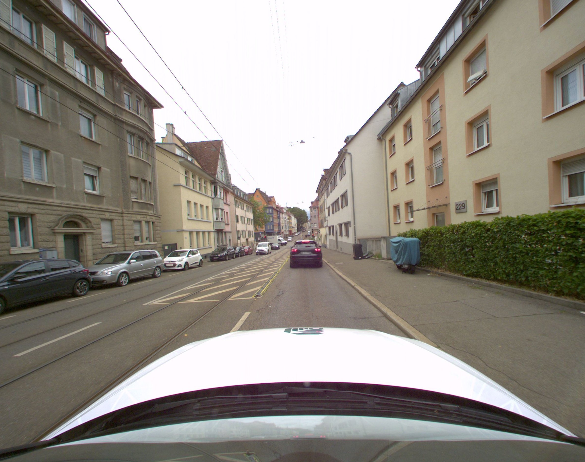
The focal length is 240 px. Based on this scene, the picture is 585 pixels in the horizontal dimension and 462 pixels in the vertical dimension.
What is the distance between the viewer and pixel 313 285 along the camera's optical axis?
8400mm

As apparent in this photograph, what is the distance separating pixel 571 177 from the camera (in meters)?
6.68

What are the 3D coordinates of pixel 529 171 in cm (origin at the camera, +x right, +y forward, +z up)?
(757, 738, 187)

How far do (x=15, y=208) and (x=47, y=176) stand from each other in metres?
2.43

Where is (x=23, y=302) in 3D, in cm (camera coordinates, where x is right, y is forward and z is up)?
(-775, 709, -205)

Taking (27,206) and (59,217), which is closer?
(27,206)

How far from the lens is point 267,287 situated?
8041mm

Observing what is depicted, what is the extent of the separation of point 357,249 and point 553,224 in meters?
12.0

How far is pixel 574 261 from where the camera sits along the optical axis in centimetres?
424

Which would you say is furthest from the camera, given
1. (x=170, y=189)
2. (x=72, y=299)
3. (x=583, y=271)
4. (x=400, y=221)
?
(x=170, y=189)

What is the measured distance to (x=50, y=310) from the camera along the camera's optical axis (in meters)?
6.97

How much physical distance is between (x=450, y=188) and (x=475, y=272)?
6466mm

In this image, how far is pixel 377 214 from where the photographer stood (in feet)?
66.8

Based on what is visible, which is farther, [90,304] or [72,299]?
[72,299]

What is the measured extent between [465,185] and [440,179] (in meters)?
2.24

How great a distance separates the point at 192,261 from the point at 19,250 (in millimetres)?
8414

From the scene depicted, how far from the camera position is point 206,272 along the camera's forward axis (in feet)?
48.0

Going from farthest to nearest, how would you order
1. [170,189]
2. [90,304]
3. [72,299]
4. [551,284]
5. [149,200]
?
[170,189] → [149,200] → [72,299] → [90,304] → [551,284]

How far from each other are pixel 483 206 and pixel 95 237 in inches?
807

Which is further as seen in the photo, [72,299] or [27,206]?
[27,206]

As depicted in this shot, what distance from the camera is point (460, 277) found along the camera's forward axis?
676 cm

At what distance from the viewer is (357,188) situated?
20427 millimetres

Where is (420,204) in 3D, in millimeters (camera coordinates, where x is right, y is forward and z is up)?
(7859, 14328, 1596)
